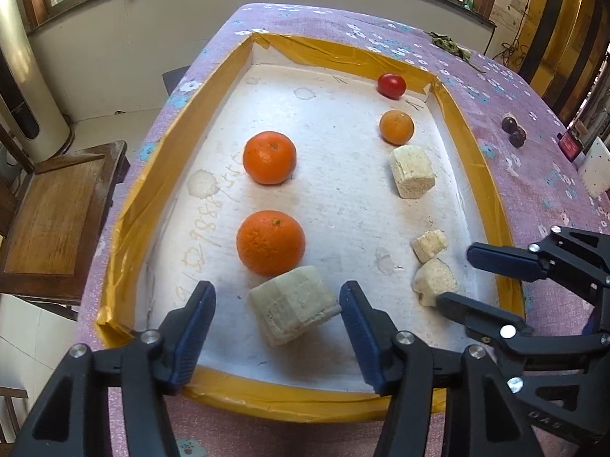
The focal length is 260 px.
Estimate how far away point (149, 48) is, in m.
1.064
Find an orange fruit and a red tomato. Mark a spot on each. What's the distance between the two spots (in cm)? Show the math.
Orange fruit: pixel (269, 240), depth: about 12.2 cm
Red tomato: pixel (392, 85), depth: about 24.0 cm
Offset across the image: about 20.3 cm
Depth offset = 24.0 - 12.2 = 11.8 cm
Total distance = sqrt(offset across the image^2 + depth offset^2) = sqrt(20.3^2 + 11.8^2) = 23.5 cm
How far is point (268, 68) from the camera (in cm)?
26.6
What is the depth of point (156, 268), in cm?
13.8
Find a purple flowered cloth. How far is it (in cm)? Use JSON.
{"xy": [222, 439], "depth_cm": 9.8}
